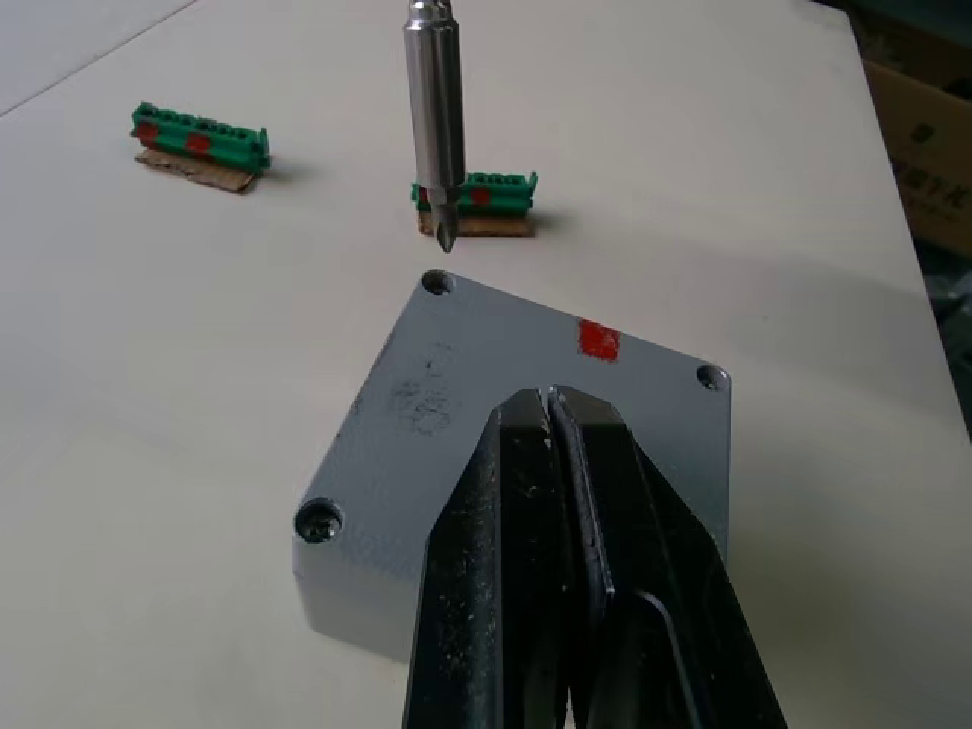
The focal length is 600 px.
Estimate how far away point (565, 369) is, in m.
0.13
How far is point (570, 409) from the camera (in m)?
0.09
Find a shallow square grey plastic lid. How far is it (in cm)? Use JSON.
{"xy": [467, 342], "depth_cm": 13.1}
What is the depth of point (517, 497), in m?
0.07
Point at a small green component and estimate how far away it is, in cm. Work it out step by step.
Position in the image: (173, 132)
Edge pixels: (133, 123), (268, 153)
Apparent size = √((268 − 133)² + (153 − 123)²) = 138 px
Physical size ≈ 4.9 cm
Depth = focal length × physical size / apparent size = 600 × 4.9 / 138 = 21.3 cm
